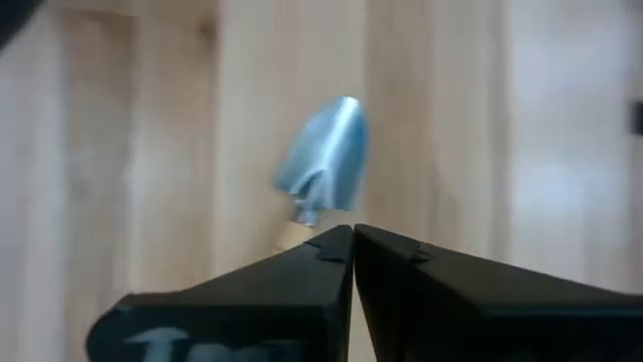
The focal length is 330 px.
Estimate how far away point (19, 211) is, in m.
0.163
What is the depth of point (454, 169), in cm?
21.5
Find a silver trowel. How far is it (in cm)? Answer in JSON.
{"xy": [324, 161], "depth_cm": 19.0}
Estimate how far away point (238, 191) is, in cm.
18.6
